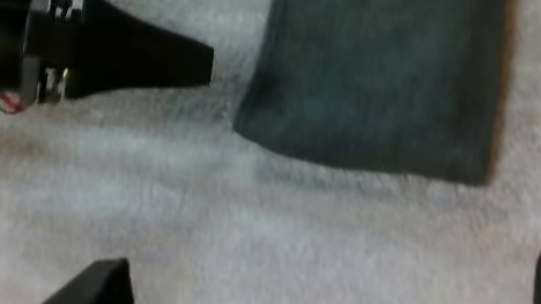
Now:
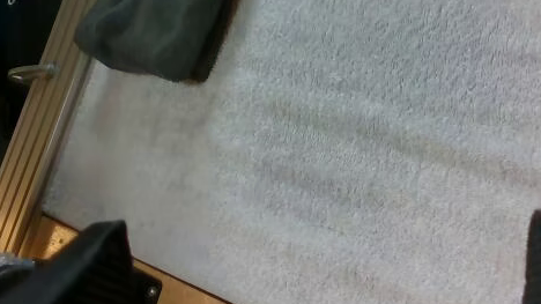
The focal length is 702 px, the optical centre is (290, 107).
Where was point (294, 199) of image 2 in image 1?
[57, 238]
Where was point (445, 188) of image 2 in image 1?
[212, 213]
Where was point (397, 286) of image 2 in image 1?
out of view
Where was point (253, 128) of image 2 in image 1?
[11, 165]
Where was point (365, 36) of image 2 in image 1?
hidden
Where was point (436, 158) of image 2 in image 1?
[202, 184]
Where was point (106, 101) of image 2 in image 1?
out of view
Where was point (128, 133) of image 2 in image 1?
out of view
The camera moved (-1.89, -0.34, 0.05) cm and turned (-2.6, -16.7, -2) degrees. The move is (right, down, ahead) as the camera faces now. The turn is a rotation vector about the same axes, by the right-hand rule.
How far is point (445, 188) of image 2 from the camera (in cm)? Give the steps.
In image 1: (212, 213)
Lens distortion: small
With the camera's turn undone = (212, 213) rotated by (2.6, 16.7, 2) degrees = (415, 182)
Parallax in x = 415 - 445 = -30 px
Pixels from centre = 415 - 290 = 125 px
Depth = (focal length * move right - pixels from centre * move ahead) / parallax = (702 * (-1.89) - 125 * 0.05) / (-30) = (-1326.78 - 6.25) / (-30) = -1333.03 / (-30) = 44.4 cm
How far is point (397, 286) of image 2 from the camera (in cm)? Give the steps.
In image 1: out of view, so can't triangulate
Estimated depth ≈ 45.6 cm
